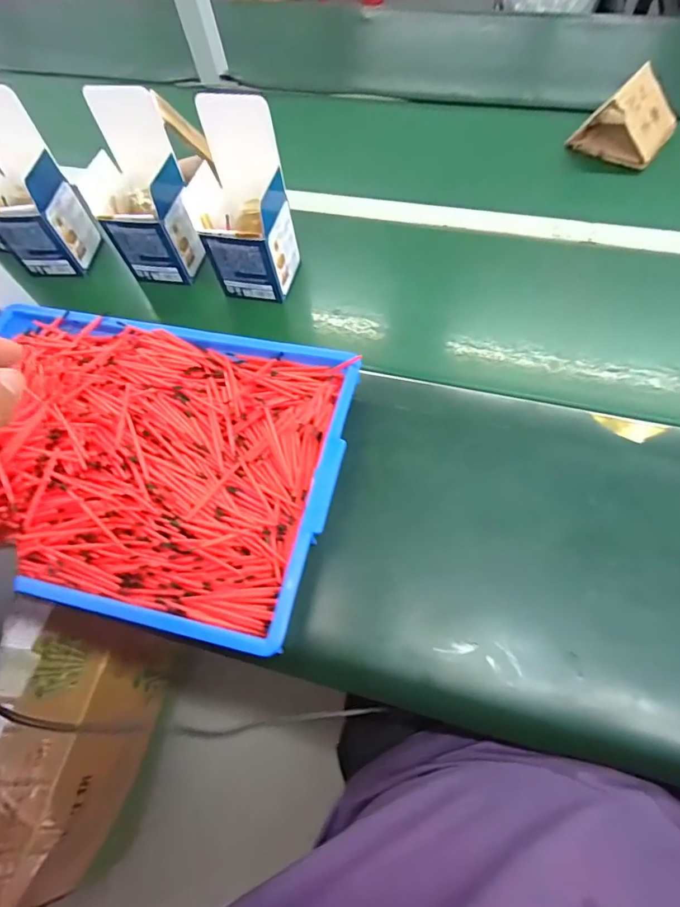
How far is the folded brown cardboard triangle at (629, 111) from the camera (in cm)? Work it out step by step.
Edges: (650, 62), (565, 147)
Real size ≈ 16.5 cm
Size in pixels = √((650 − 565)² + (147 − 62)²) = 120 px
Focal length ≈ 440 px
Distance = focal length × real size / size in pixels = 440 × 16.5 / 120 = 60.5 cm
